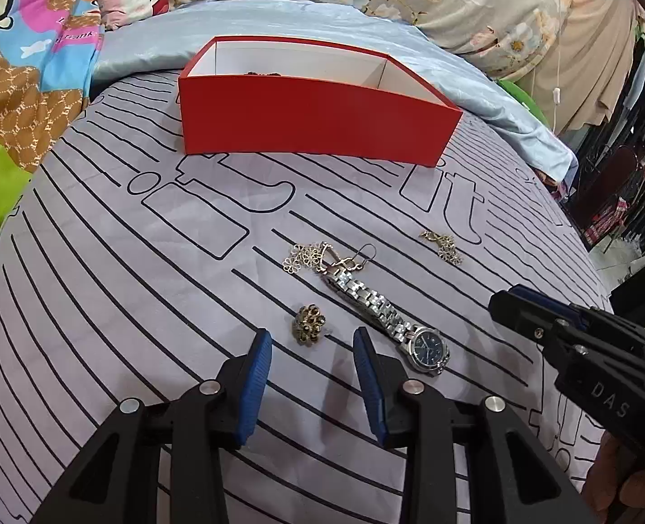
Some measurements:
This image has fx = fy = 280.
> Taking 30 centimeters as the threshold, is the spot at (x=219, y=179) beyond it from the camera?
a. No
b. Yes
a
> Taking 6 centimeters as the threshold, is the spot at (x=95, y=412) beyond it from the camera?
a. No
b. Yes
b
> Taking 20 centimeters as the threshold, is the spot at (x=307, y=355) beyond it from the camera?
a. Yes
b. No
b
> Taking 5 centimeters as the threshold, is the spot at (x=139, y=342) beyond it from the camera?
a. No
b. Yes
b
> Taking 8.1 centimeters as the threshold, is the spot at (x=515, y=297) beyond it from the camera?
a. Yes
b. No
a
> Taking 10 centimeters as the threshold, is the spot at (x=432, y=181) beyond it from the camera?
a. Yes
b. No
a
